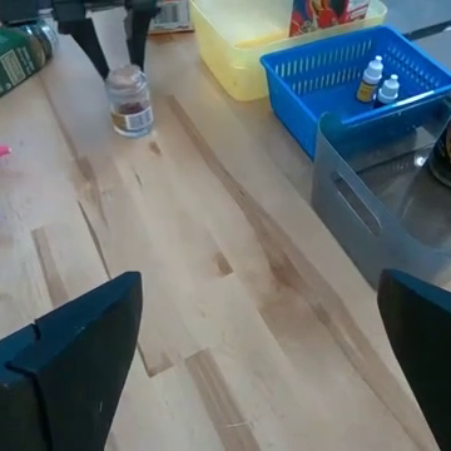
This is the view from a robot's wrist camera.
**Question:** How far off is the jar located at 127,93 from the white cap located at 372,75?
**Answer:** 0.240m.

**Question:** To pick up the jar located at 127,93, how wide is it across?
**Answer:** 0.037m.

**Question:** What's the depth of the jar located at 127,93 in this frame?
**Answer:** 0.375m.

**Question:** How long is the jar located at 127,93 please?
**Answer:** 0.065m.

